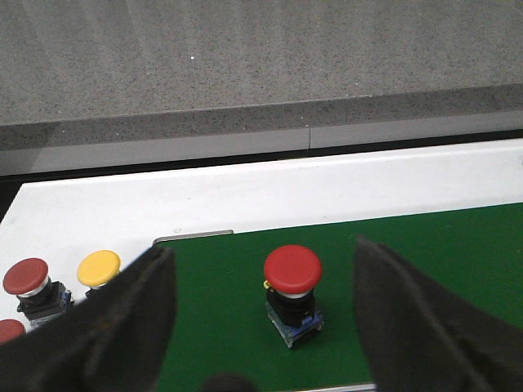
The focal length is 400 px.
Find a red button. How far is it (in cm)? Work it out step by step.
Pixel: (292, 267)
Endpoints: (265, 269), (321, 269)
Span in pixels = 321 − 265 = 56 px
True span ≈ 3.8 cm
Distance from the camera = focal length × true span / span in pixels = 400 × 3.8 / 56 = 27.1 cm
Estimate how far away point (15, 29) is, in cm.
75.4
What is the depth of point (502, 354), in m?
0.06
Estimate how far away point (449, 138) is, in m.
0.58
